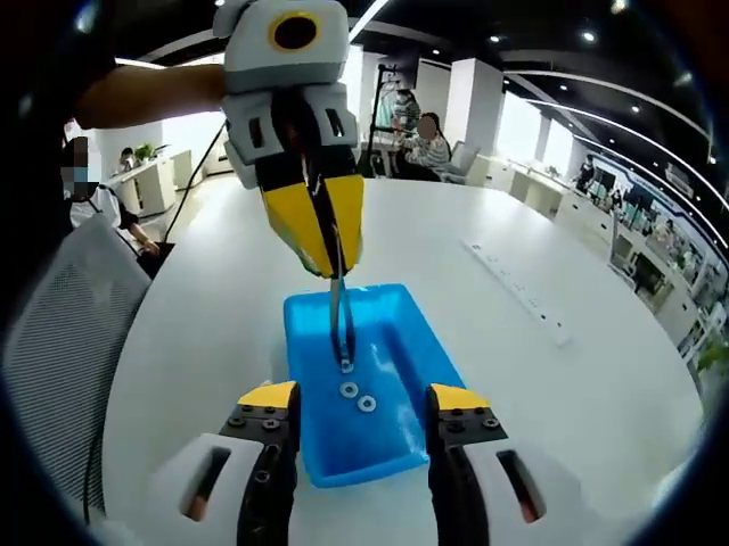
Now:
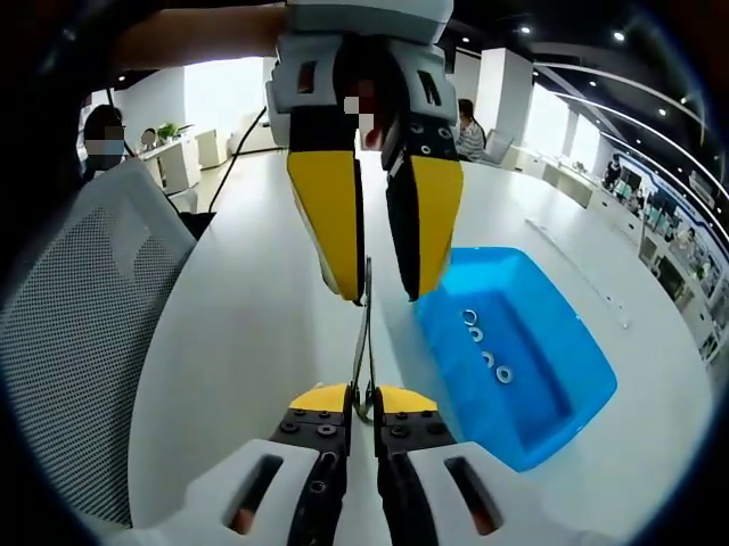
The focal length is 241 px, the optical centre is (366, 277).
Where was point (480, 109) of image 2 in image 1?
[449, 121]
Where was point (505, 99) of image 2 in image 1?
[474, 109]
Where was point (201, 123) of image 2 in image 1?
[175, 144]
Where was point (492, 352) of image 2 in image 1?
[358, 382]
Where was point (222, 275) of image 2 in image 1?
[166, 312]
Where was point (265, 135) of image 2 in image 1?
hidden
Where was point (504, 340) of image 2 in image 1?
[376, 370]
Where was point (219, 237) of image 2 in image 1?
[167, 277]
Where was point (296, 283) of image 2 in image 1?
[214, 319]
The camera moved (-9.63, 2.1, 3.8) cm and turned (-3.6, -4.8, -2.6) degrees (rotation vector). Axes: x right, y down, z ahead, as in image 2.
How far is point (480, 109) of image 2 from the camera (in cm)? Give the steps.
Same point in image 1: (449, 121)
Lens distortion: too large to triangulate
Depth: about 310.8 cm
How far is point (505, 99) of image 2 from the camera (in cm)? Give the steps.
Same point in image 1: (474, 109)
Lens distortion: too large to triangulate
Depth: about 262.8 cm
